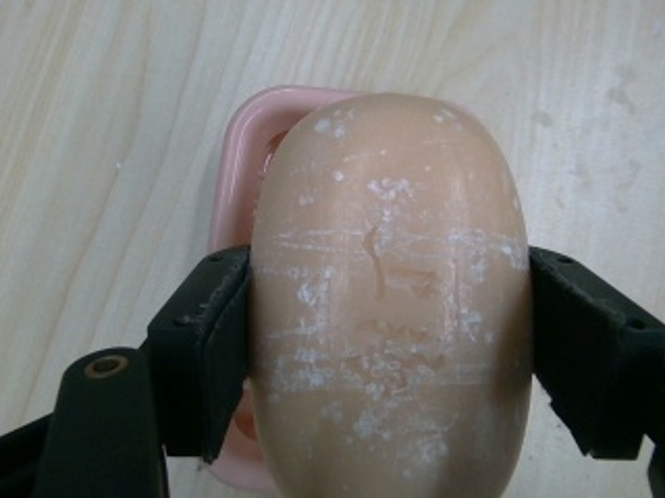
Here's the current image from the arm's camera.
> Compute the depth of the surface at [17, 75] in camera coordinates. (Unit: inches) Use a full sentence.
The surface at [17, 75] lies at roughly 7.0 inches from the camera.
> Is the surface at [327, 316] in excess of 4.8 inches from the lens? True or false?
false
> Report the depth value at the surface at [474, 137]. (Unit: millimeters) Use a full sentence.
Measured from the camera, the surface at [474, 137] is 85 millimeters away.
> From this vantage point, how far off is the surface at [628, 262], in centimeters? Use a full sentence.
From the lens, the surface at [628, 262] is about 16.5 centimeters away.
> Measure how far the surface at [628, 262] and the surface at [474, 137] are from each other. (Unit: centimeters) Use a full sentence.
Measured in 3D, the distance from the surface at [628, 262] to the surface at [474, 137] is 11.9 centimeters.
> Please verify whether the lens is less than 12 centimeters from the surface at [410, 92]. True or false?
false
